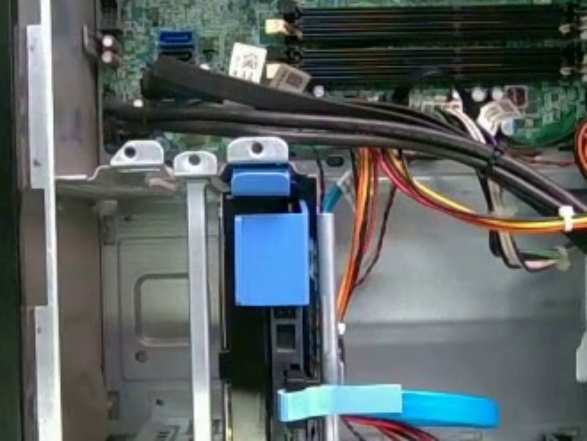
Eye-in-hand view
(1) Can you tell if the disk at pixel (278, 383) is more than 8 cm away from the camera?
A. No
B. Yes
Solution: B.
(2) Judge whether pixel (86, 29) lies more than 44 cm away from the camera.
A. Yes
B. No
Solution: B.
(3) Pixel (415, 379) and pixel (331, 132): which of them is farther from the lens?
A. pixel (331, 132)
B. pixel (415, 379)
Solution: B.
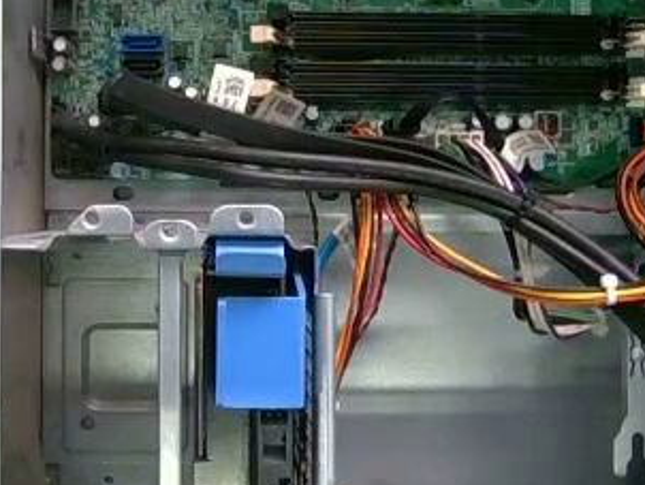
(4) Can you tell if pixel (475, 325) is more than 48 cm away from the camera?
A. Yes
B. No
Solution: B.
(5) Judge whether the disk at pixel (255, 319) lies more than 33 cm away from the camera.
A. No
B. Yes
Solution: A.
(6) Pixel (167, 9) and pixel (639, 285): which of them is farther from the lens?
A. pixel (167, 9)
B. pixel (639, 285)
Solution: A.
